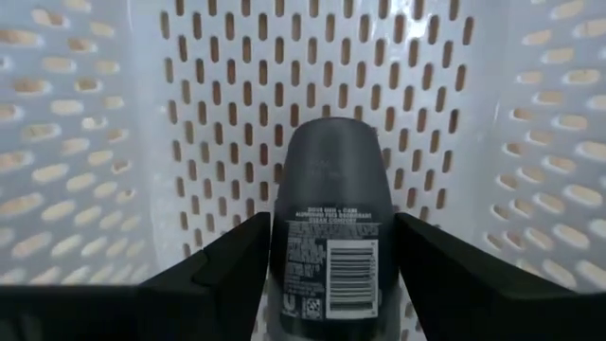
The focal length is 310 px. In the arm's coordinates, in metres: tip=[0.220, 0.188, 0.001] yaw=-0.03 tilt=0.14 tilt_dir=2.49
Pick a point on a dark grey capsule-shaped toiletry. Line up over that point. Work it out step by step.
Dark grey capsule-shaped toiletry: pixel (330, 218)
Where the gripper would land: (333, 223)
Error right in the image ≈ 0.000 m
Error up in the image ≈ 0.012 m
Image right, in the arm's axes = (cos(yaw), sin(yaw)) = (cos(-0.03), sin(-0.03)) = (1.000, -0.030)
Image up, in the arm's axes = (-sin(yaw), cos(yaw)) = (0.030, 1.000)
Move = error right · image right + error up · image up = 0.000 · (1.000, -0.030) + 0.012 · (0.030, 1.000) = (0.000, 0.012) m
New position = tip + move = (0.220, 0.188) + (0.000, 0.012) = (0.220, 0.200) m
Length of the move = √(0.000² + 0.012²) = 0.012 m
Already lined up (within 0.02 m)? 0.012 < 0.02, so yes
